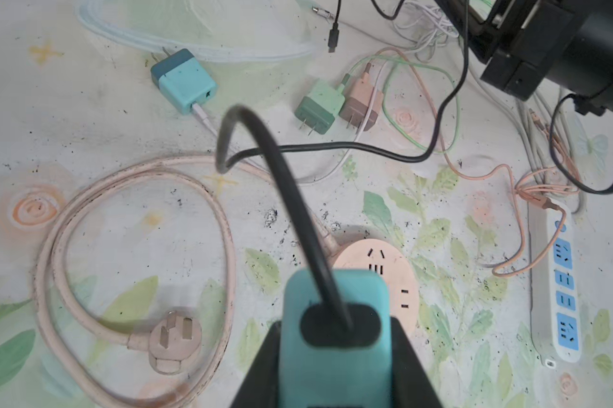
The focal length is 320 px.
Q: From the blue charger near x=183, y=81, in which camera directions and by how much does the green charger near x=315, y=111 lie? Left/right, up/down, forward/back please.
A: Right: 0.120 m, down: 0.019 m, forward: 0.055 m.
Q: Please state how far the green charger near x=315, y=111 has to travel left/right, up/down and forward/back, in directions relative to the camera, to get to the teal adapter near x=335, y=378.
A: Right: 0.023 m, down: 0.094 m, back: 0.286 m.
Q: Is the blue charger near x=183, y=81 broader than 0.02 m?
A: Yes.
